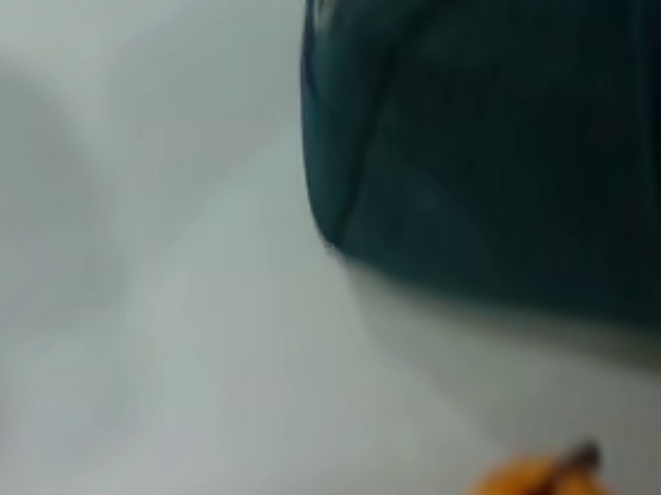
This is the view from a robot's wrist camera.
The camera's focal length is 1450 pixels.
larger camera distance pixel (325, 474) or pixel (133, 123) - Pixel (133, 123).
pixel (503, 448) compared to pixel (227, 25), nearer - Pixel (503, 448).
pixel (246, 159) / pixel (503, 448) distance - 12.6 centimetres.
